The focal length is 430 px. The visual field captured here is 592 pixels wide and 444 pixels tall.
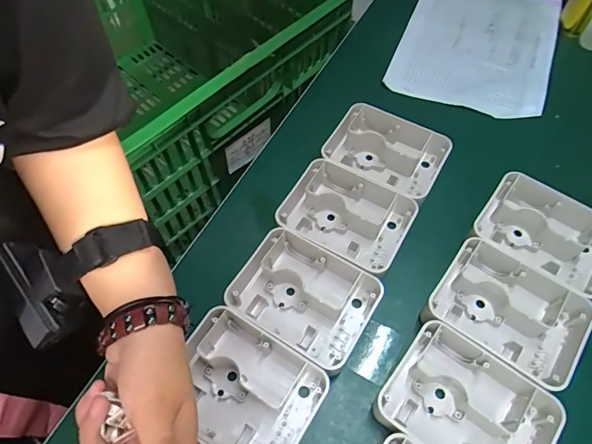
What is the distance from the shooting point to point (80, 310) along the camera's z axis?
30.0 centimetres

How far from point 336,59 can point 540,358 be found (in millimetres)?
482

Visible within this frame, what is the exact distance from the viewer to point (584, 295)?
15.17 inches

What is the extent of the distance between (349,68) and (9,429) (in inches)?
23.47

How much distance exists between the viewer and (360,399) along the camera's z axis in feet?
1.270

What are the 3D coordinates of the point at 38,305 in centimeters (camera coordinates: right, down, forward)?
(-16.6, 5.4, 27.6)

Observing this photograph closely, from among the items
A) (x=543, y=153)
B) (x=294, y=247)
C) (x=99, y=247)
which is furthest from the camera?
(x=543, y=153)

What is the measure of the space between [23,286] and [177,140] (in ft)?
0.921

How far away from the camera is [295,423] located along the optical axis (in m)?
0.379

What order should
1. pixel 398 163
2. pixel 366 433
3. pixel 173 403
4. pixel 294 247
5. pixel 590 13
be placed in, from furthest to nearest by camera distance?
pixel 590 13, pixel 398 163, pixel 294 247, pixel 366 433, pixel 173 403

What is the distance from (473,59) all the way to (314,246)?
1.207ft

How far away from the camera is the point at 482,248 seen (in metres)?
0.422

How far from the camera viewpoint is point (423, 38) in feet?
1.973

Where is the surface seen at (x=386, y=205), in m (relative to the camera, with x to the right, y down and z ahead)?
(0.100, -0.019, 0.475)

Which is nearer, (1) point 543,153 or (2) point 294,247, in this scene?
(2) point 294,247

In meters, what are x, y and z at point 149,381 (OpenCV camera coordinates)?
(-0.087, 0.094, 0.254)

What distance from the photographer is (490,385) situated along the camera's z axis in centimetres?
38.6

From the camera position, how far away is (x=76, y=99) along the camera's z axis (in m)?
0.262

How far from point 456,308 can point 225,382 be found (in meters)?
0.228

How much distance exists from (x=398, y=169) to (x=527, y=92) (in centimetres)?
21.6

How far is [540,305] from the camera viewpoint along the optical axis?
42.3cm

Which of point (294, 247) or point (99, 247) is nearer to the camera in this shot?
point (99, 247)
